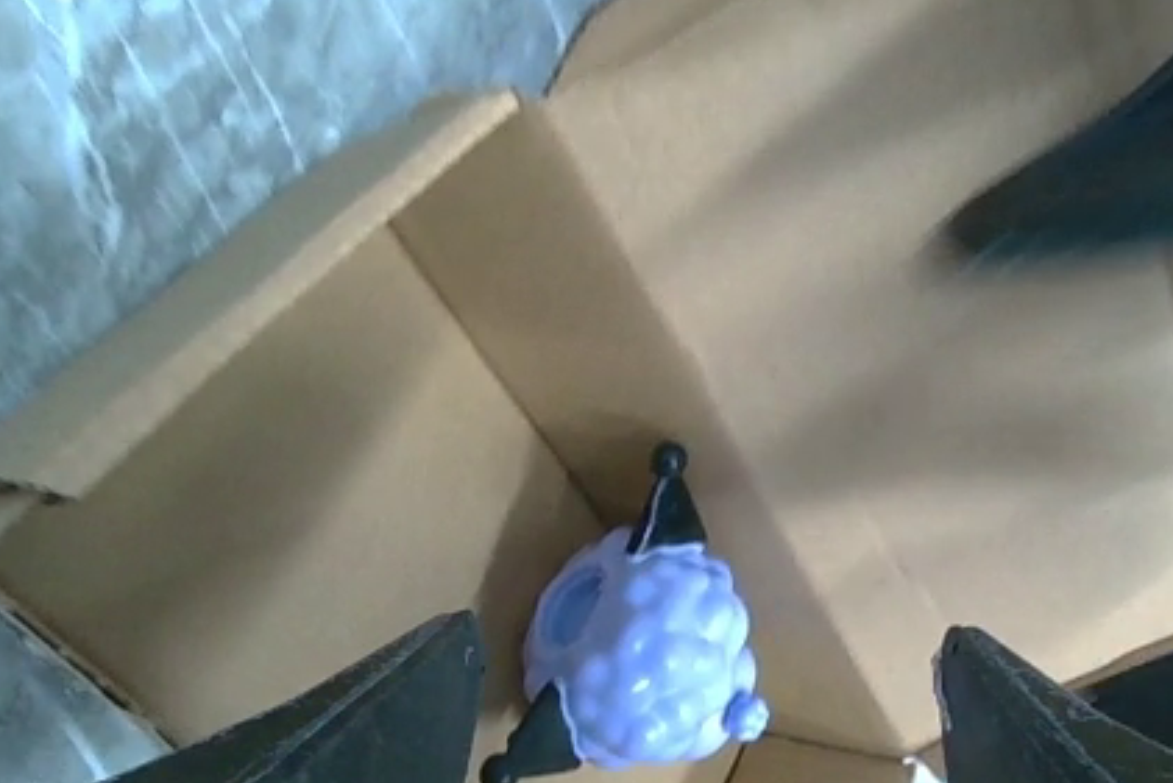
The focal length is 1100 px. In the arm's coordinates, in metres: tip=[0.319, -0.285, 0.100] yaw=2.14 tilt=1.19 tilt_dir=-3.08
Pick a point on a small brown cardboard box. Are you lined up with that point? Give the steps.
Small brown cardboard box: pixel (371, 419)
Where the gripper would land if lowered vertically: (361, 626)
Error right in the image: about -0.001 m
Error up in the image: about 0.039 m
Image right, in the arm's axes = (cos(yaw), sin(yaw)) = (cos(2.14), sin(2.14)) = (-0.539, 0.842)
Image up, in the arm's axes = (-sin(yaw), cos(yaw)) = (-0.842, -0.539)
Move = error right * image right + error up * image up = -0.001 * (-0.539, 0.842) + 0.039 * (-0.842, -0.539) = (-0.032, -0.022) m
Goal = tip + move = (0.319, -0.285) + (-0.032, -0.022) = (0.287, -0.307) m
Distance to move = sqrt((-0.032)^2 + (-0.022)^2) = 0.039 m
Lined up (within 0.02 m)? 0.039 >= 0.02, so no
